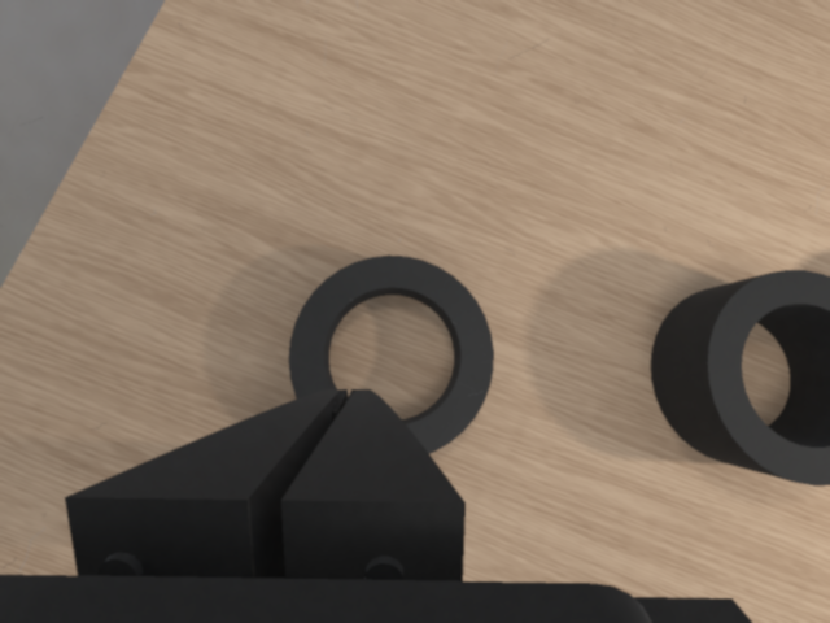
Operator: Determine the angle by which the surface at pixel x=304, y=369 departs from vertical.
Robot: 90°
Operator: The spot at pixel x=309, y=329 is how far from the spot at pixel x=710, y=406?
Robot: 218 mm
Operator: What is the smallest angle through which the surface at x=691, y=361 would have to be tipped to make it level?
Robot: 90°
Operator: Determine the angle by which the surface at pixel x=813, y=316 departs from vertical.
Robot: 0°
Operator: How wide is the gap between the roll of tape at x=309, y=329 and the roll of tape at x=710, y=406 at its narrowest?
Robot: 108 mm
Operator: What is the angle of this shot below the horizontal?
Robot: 81°
